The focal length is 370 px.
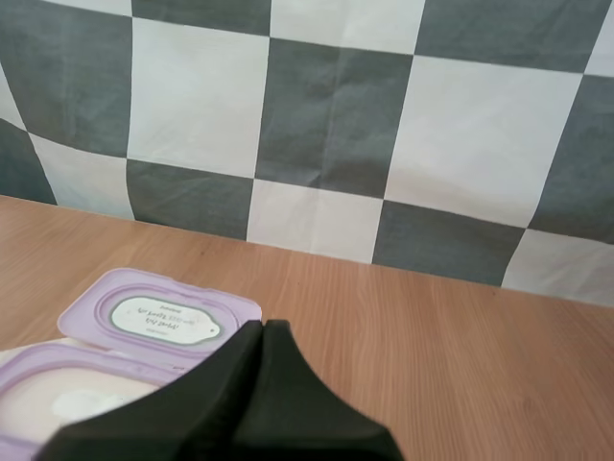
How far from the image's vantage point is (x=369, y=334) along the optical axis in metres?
0.338

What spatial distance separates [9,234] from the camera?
0.407 m

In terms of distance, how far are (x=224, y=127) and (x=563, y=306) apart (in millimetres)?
439

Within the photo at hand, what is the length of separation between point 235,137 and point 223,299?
0.238 meters

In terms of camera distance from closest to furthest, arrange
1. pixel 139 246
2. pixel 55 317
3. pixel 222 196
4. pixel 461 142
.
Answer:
pixel 55 317 < pixel 461 142 < pixel 139 246 < pixel 222 196

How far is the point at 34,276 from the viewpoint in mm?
352

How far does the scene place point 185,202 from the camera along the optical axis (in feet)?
1.496

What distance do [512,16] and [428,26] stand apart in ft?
0.249

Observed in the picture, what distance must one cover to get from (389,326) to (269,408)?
0.307 m

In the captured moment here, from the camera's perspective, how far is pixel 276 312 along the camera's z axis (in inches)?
13.77

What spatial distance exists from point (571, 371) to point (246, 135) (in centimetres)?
40.0

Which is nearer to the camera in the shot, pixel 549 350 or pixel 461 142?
pixel 549 350

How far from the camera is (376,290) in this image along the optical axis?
0.402m

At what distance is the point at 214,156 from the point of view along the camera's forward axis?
1.443 feet

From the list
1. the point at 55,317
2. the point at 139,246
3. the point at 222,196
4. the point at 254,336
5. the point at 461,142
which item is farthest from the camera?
the point at 222,196

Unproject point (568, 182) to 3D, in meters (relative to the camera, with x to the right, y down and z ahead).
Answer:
(0.265, -0.053, 0.377)

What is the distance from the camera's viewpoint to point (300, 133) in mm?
425

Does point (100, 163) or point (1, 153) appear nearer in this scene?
point (100, 163)

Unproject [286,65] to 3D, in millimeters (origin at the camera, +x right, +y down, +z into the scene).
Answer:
(-25, -184, 404)

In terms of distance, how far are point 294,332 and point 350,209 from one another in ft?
0.562

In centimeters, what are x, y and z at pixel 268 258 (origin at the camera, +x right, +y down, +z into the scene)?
(-4.7, 2.8, 43.0)

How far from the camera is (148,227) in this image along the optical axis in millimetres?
459

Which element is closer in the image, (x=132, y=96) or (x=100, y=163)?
(x=132, y=96)
